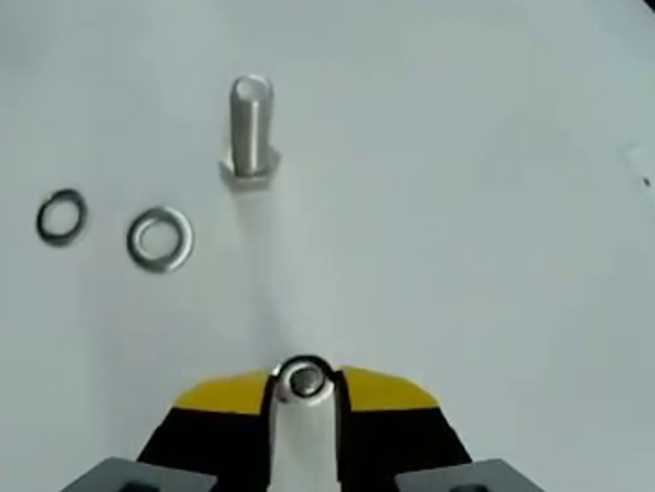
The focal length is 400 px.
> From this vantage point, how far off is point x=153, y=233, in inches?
Around 7.7 in.
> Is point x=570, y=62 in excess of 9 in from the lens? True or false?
True.
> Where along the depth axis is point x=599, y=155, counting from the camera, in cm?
The depth is 28.6 cm.
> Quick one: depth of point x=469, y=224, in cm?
I'd say 23.3 cm.
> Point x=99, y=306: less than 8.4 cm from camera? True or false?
False.
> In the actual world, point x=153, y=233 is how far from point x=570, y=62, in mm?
Roughly 424 mm.
